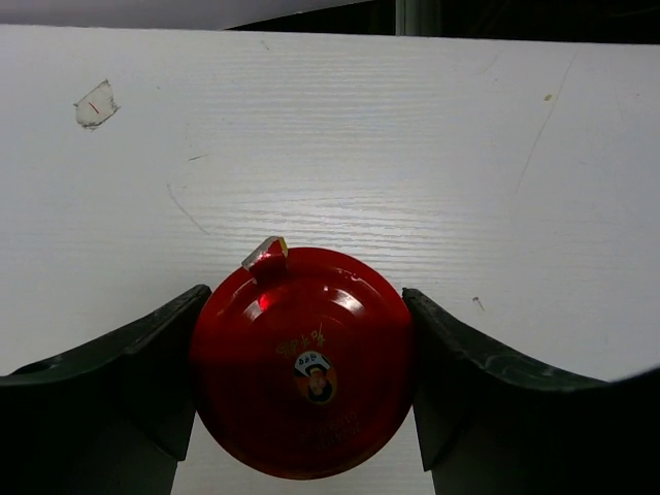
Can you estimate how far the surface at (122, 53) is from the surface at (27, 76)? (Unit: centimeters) about 6.0 centimetres
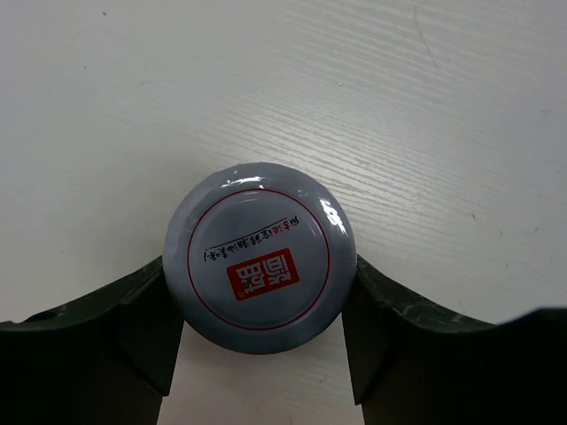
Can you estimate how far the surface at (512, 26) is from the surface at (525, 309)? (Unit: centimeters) about 16.0 centimetres
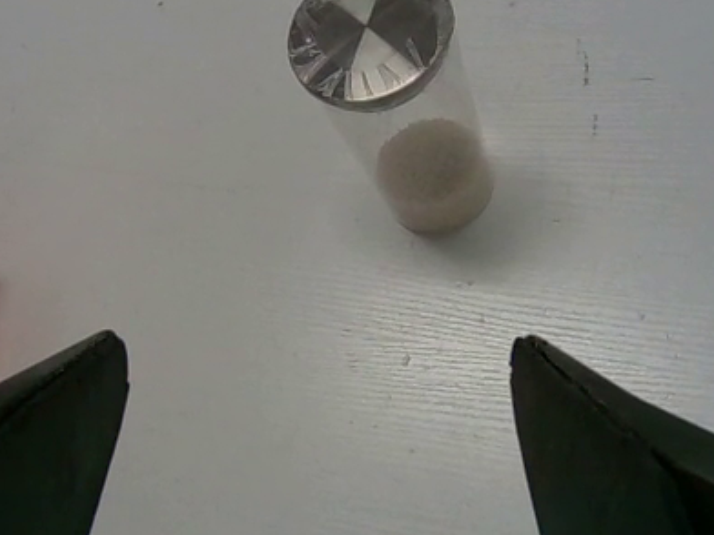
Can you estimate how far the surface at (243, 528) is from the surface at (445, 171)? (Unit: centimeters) about 22.3 centimetres
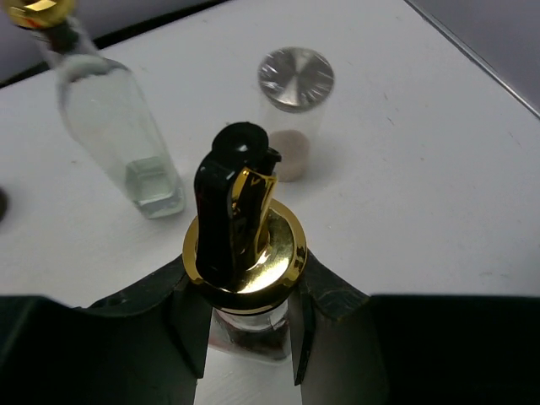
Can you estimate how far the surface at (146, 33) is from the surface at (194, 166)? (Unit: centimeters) about 25.3 centimetres
